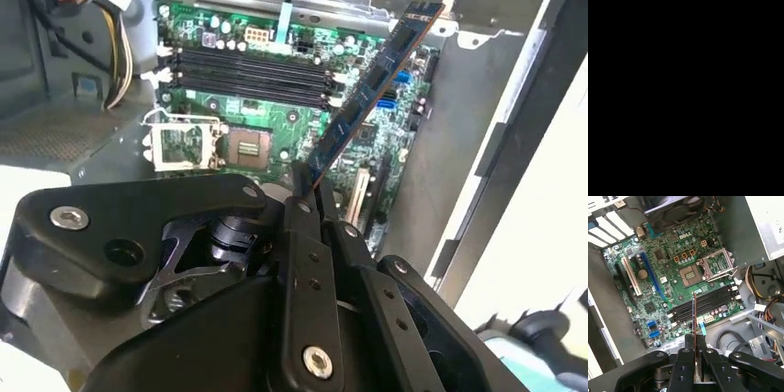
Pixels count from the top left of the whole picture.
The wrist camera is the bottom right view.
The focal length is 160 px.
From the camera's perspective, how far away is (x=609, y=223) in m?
0.26

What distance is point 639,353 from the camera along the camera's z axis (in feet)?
1.07

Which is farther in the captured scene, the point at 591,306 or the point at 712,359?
the point at 591,306

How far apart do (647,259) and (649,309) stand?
108mm

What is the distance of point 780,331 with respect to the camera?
0.797 ft

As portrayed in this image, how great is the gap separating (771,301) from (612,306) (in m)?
0.31

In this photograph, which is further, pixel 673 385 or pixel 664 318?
pixel 664 318

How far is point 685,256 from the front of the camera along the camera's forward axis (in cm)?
34.8

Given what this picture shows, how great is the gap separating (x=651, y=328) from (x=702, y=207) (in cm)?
26.1

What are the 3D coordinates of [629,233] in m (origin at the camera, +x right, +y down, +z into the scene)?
(-0.117, -0.126, 0.331)

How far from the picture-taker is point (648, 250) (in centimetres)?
35.1

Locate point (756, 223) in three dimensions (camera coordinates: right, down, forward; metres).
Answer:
(0.094, -0.093, 0.215)

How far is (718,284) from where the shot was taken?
1.186ft

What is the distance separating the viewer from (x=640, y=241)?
13.77 inches

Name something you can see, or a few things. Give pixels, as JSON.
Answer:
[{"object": "ram", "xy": [694, 314]}]

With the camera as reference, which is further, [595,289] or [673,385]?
[595,289]

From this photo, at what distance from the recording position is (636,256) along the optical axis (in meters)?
0.35

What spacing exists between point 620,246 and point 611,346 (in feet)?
0.74
